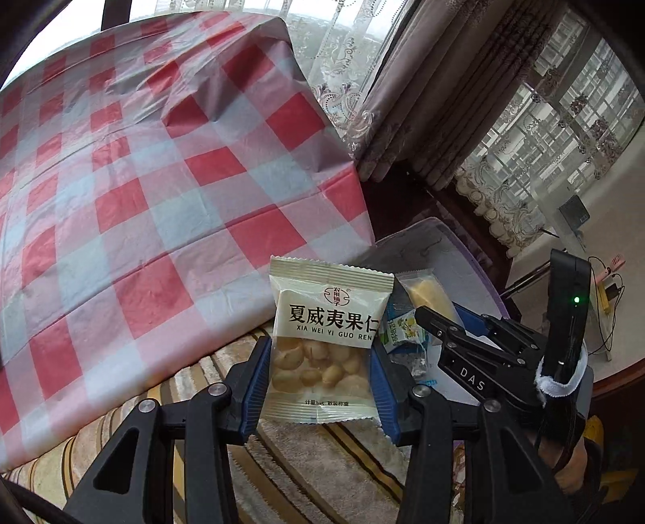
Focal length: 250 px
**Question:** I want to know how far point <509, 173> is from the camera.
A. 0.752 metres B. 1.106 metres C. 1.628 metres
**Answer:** B

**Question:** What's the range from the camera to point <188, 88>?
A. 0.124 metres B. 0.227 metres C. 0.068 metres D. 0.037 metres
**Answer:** B

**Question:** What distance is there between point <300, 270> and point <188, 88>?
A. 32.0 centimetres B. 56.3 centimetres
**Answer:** A

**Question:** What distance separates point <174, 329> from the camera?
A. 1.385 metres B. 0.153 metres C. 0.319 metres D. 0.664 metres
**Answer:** B

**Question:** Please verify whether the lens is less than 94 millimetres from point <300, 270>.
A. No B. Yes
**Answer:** A

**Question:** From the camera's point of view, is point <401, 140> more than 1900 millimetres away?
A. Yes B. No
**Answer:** B

